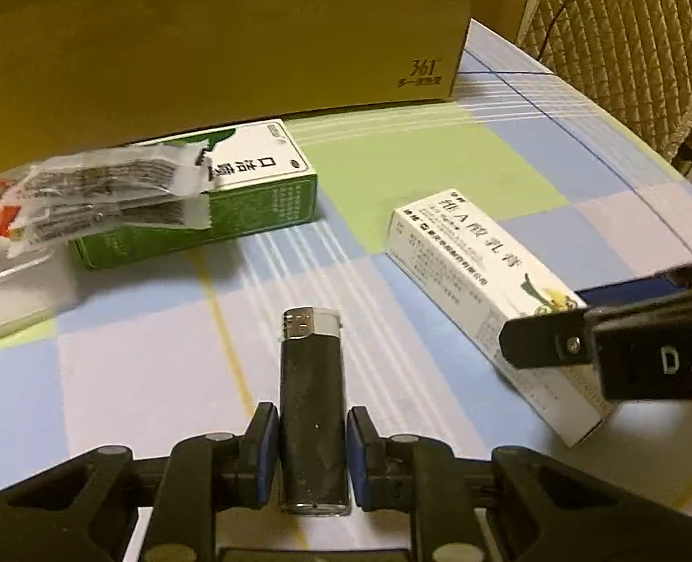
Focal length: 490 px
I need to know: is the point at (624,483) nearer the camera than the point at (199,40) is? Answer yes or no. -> Yes
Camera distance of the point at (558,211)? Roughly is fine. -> 0.28 metres
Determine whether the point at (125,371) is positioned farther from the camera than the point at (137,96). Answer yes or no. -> No
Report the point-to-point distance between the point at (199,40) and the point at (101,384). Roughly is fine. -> 0.19 metres
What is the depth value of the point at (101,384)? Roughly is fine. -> 0.17 metres
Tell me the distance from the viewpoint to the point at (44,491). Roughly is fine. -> 0.07 metres
